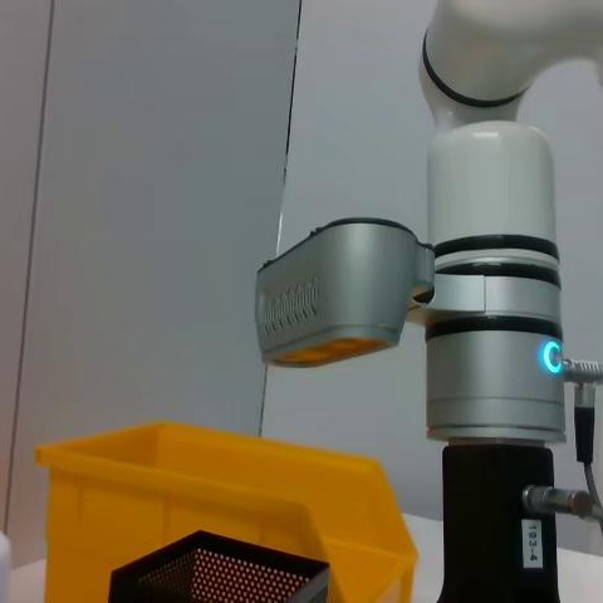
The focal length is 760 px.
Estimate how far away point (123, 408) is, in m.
0.693
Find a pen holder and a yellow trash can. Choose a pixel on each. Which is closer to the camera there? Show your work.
Pen holder: at (221, 577), depth ≈ 37.3 cm
Yellow trash can: at (228, 503), depth ≈ 43.0 cm
Comparison: 37.3 < 43.0
Closer: pen holder
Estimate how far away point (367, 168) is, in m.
0.935
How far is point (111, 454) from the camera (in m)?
0.538
